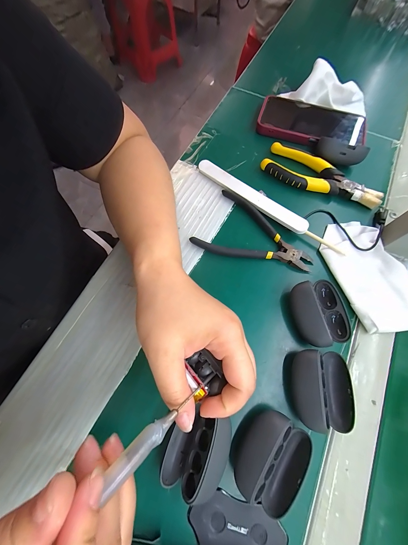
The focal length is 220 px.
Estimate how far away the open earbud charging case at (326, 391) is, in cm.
21.2
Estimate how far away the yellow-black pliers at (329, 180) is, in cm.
31.1
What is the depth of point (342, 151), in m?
0.312
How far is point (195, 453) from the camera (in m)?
0.171
